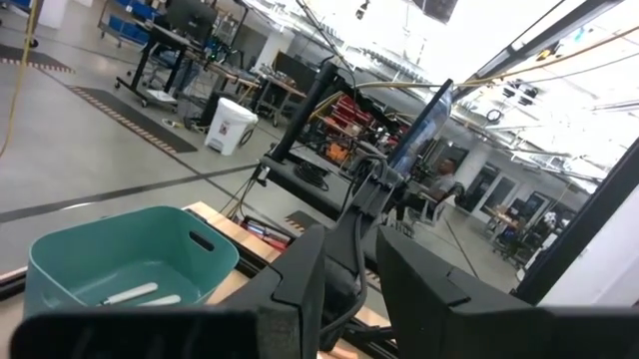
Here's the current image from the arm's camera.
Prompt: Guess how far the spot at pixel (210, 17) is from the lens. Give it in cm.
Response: That's 413.6 centimetres.

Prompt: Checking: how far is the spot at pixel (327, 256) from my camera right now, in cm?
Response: Approximately 35.1 centimetres.

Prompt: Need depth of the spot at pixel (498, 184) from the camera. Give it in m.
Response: Somewhere near 5.278 metres.

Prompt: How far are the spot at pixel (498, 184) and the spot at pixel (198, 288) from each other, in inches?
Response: 221.3 inches or so.

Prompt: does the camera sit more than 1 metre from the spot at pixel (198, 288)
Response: nope

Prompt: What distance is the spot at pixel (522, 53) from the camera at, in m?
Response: 2.717 metres or so.

